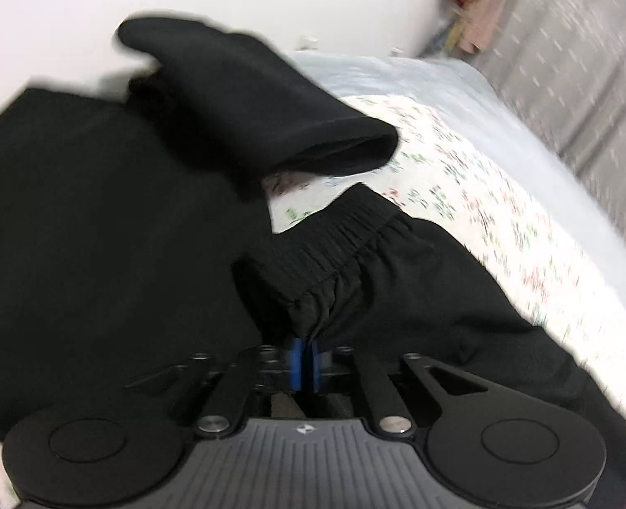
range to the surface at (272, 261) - 17.5 cm
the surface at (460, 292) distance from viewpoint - 19.8 cm
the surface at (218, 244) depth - 17.9 cm
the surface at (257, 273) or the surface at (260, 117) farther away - the surface at (260, 117)
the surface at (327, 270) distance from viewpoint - 18.2 cm
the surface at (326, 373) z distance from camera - 9.5 cm
